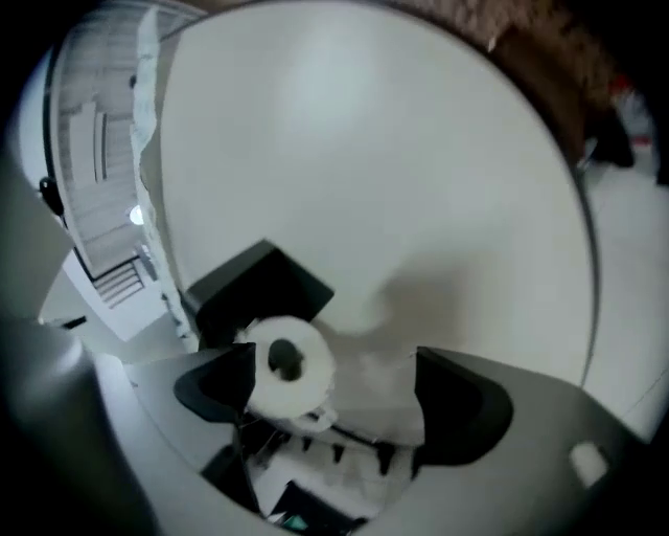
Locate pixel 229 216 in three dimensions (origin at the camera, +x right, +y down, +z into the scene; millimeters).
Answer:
(-132, -63, 169)

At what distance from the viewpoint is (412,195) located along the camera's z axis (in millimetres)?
96

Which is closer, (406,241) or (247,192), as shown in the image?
(406,241)

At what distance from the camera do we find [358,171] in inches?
3.96

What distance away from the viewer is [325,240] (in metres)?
0.136

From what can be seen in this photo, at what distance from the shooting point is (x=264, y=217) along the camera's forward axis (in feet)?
0.494

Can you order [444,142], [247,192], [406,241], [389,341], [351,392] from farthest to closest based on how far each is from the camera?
[351,392], [389,341], [247,192], [406,241], [444,142]

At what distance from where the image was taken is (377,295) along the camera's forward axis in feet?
0.481

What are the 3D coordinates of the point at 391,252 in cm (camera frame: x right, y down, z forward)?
(4.5, -1.2, 12.2)

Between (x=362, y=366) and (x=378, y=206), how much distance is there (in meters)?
0.172

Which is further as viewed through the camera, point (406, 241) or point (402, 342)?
point (402, 342)

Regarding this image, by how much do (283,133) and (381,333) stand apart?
0.699 ft

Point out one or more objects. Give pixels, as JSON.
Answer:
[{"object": "holder", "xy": [256, 288]}, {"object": "white toilet paper roll", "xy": [291, 370]}]

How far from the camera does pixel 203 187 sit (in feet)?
0.532

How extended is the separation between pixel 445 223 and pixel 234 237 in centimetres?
22.7

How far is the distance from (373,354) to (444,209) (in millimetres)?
171

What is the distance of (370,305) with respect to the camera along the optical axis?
6.09 inches

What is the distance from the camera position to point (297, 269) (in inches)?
6.12
